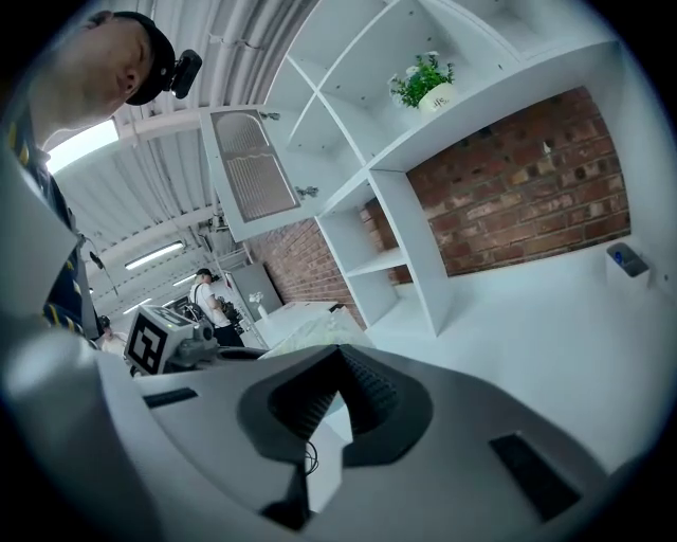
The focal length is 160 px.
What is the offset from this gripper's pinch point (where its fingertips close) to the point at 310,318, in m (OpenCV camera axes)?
(-0.220, 0.340, 1.088)

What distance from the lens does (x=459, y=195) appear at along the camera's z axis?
0.468 m

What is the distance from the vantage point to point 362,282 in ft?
2.116

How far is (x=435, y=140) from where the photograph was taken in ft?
1.010

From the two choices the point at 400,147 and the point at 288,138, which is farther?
the point at 288,138

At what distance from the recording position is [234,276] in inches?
81.87

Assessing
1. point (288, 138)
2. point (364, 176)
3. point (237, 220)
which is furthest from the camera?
point (288, 138)

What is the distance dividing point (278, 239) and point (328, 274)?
0.823m

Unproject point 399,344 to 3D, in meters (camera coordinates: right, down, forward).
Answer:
(0.191, 0.247, 0.465)

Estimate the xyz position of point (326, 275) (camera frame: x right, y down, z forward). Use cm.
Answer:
(-11.0, 6.7, 129.4)

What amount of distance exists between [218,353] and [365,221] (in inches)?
31.55

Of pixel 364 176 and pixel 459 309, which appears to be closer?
pixel 364 176

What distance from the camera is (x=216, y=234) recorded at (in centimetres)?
294.7

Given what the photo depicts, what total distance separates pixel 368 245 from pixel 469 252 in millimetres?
420

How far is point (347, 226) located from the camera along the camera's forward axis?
0.655 m

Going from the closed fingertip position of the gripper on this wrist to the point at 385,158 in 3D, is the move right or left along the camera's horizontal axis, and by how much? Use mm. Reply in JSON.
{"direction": "right", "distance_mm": 118}

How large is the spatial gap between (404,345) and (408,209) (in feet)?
1.378

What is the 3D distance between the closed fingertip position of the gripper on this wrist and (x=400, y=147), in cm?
41.0

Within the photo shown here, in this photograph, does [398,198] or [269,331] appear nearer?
[398,198]

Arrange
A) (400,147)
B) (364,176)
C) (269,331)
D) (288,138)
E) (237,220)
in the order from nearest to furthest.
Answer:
(400,147)
(364,176)
(237,220)
(288,138)
(269,331)

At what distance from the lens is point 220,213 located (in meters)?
2.181

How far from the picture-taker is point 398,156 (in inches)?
13.65

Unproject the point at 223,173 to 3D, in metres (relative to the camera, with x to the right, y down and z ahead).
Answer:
(-0.390, -0.317, 0.420)

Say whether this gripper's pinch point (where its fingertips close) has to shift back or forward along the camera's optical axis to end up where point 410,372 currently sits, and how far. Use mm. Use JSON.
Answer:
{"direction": "back", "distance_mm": 43}

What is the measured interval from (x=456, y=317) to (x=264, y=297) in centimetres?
240.5

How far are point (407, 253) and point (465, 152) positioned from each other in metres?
0.439

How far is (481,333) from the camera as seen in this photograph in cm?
32.0
